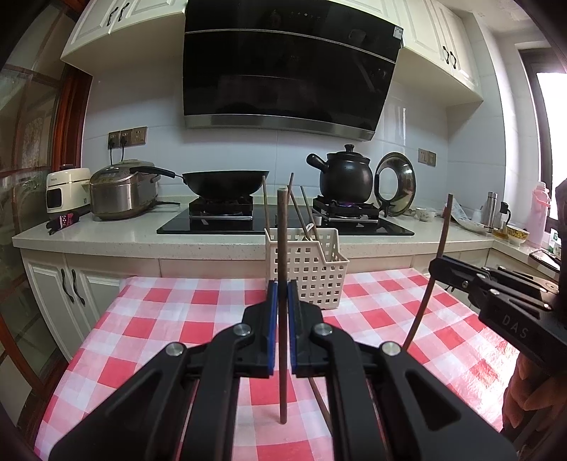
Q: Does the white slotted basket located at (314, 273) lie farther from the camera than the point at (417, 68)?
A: no
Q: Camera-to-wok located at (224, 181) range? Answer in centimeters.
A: The range from the camera to the wok located at (224, 181) is 62.6 cm.
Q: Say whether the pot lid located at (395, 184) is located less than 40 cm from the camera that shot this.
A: no
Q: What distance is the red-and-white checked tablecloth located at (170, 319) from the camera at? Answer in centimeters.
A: In this image, the depth of the red-and-white checked tablecloth located at (170, 319) is roughly 34.4 cm.
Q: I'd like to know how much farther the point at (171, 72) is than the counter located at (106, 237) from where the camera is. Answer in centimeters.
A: The point at (171, 72) is more remote from the camera than the counter located at (106, 237) by 33.3 cm.
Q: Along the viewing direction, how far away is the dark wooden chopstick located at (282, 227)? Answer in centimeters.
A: From the lens, the dark wooden chopstick located at (282, 227) is about 11.8 cm away.
